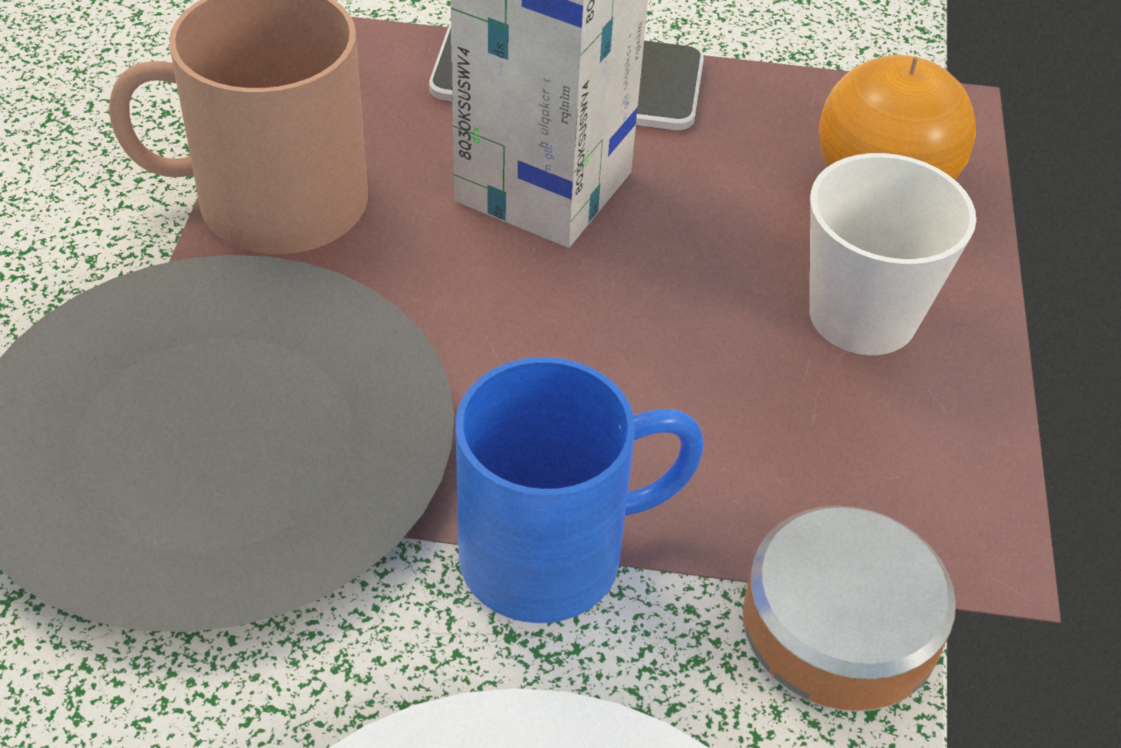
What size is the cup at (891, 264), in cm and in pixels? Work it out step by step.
True span: about 9.8 cm
Edge pixels: (891, 351), (893, 154)
Span in the image = sqrt((893 - 891)^2 + (351 - 154)^2) = 197 px
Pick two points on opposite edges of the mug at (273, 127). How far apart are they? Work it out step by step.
True span: about 12.7 cm
Edge pixels: (112, 127), (363, 127)
Span in the image = 363 - 112 = 251 px
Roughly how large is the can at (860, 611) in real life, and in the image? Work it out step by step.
True span: about 8.3 cm
Edge pixels: (748, 583), (948, 634)
Span in the image = sqrt((948 - 748)^2 + (634 - 583)^2) = 206 px
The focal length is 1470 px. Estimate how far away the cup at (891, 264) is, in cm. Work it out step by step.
Depth = focal length * true span / span in the image = 1470 * 9.8 / 197 = 73.1 cm
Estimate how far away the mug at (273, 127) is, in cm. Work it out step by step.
Depth = focal length * true span / span in the image = 1470 * 12.7 / 251 = 74.4 cm
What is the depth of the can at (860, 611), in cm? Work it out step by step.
Depth = focal length * true span / span in the image = 1470 * 8.3 / 206 = 59.2 cm
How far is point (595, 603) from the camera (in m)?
0.640
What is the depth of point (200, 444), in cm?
68.5
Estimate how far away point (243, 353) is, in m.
0.725
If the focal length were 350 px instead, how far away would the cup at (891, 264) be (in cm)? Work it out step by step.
Depth = focal length * true span / span in the image = 350 * 9.8 / 197 = 17.4 cm
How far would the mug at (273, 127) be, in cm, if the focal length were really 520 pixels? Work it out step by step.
Depth = focal length * true span / span in the image = 520 * 12.7 / 251 = 26.3 cm
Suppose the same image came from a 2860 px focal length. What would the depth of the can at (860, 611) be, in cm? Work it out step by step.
Depth = focal length * true span / span in the image = 2860 * 8.3 / 206 = 115.2 cm
